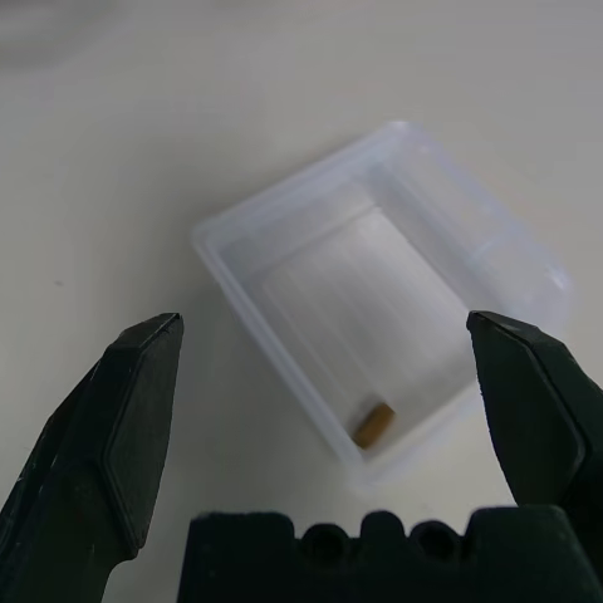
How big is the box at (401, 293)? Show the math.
True size ≈ 12.7 cm
Edge pixels: (310, 166), (468, 387)
Size in pixels = sqrt((468 - 310)^2 + (387 - 166)^2) = 272 px
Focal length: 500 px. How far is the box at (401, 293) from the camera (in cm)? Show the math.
Depth = focal length * true size / size in pixels = 500 * 12.7 / 272 = 23.3 cm
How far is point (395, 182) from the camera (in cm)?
23.0
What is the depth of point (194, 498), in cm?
17.8
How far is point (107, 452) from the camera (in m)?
0.08
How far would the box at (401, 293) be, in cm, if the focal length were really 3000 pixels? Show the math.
Depth = focal length * true size / size in pixels = 3000 * 12.7 / 272 = 140.1 cm
